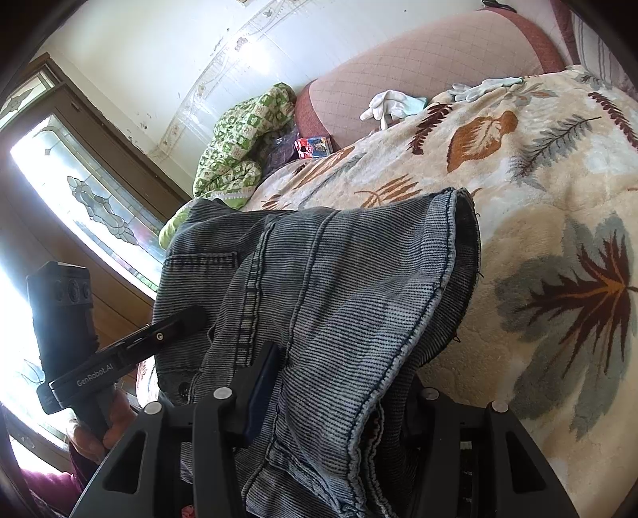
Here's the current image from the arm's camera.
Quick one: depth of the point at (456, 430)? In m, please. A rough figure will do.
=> 0.06 m
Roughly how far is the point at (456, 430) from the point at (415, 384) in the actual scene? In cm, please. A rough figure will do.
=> 3 cm
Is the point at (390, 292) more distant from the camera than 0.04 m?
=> yes
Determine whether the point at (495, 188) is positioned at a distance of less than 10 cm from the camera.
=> no
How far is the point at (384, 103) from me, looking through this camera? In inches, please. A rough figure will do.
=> 18 in
